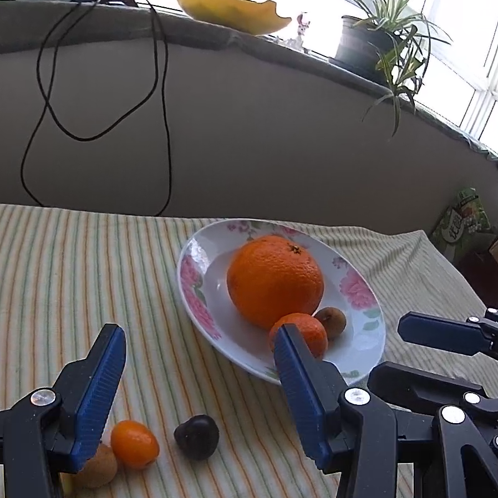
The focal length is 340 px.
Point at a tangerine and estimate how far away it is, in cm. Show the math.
Position in the image: (273, 278)
Edges: (229, 296), (317, 263)
Size in pixels = √((317 − 229)² + (296 − 263)²) = 94 px
Physical size ≈ 6.8 cm
Distance from the camera = focal length × physical size / size in pixels = 340 × 6.8 / 94 = 24.6 cm
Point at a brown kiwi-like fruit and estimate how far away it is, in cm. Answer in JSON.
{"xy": [331, 319], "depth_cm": 25.0}
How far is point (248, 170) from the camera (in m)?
0.566
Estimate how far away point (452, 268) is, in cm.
42.1
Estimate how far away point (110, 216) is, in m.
0.325
